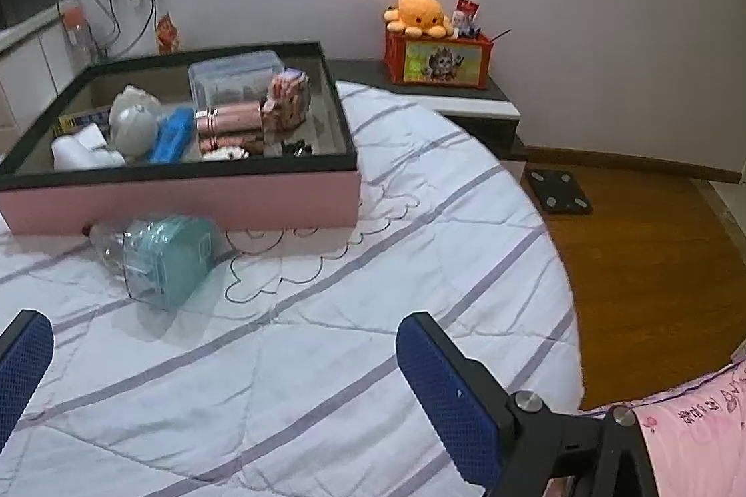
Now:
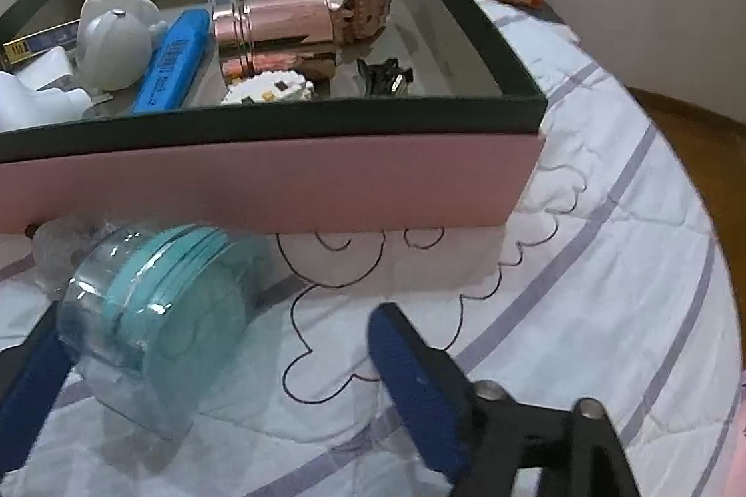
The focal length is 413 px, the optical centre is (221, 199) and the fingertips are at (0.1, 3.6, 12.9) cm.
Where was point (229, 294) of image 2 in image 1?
[198, 248]
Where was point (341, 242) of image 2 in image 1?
[259, 234]
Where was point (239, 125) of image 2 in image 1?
[208, 169]
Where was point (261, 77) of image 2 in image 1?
[221, 150]
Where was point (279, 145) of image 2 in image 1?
[227, 179]
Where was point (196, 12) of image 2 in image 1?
[185, 110]
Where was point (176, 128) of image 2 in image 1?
[175, 171]
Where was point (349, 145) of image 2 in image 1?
[257, 179]
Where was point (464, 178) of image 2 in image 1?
[319, 196]
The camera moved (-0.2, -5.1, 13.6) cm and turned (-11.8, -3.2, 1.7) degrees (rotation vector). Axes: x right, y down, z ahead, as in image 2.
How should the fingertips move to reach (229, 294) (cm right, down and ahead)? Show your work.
Match in image 1: (198, 248)
Lens distortion: small
Corrected for the turn = (198, 248) rotated by (11.8, 3.2, -1.7) degrees = (221, 163)
Shift in y = 163 − 294 = -131 px
Pixels from centre = 163 − 199 = -36 px
Depth = (focal length × move down − pixels from centre × move ahead) / shift = (413 × (-5.1) − (-36) × 13.6) / (-131) = (-2106.3 − (-489.6)) / (-131) = -1616.7 / (-131) = 12.3 cm
Right of the camera = (x − centre x) × depth / focal length = (229 − 221) × 12.3 / 413 = 0.2 cm
Down from the camera = (y − centre y) × depth / focal length = (294 − 199) × 12.3 / 413 = 2.8 cm
Offset = (right, down, depth) − fingertips = (0.2, 2.8, 12.3) − (0.1, 3.6, 12.9) = (0.1, -0.8, -0.6) cm
Is that point where the fingertips would close? yes
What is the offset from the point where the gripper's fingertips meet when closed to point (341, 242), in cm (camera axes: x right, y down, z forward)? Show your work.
Match in image 1: (259, 234)
Lens distortion: small
Corrected for the turn = (259, 234) rotated by (11.8, 3.2, -1.7) degrees = (282, 147)
Shift in y = 147 − 242 = -95 px
Pixels from centre = 147 − 199 = -52 px
Depth = (focal length × move down − pixels from centre × move ahead) / shift = (413 × (-5.1) − (-52) × 13.6) / (-95) = (-2106.3 − (-707.2)) / (-95) = -1399.1 / (-95) = 14.7 cm
Right of the camera = (x − centre x) × depth / focal length = (341 − 221) × 14.7 / 413 = 4.3 cm
Down from the camera = (y − centre y) × depth / focal length = (242 − 199) × 14.7 / 413 = 1.5 cm
Offset = (right, down, depth) − fingertips = (4.3, 1.5, 14.7) − (0.1, 3.6, 12.9) = (4.2, -2.1, 1.8) cm
Is that point where the fingertips would close? no
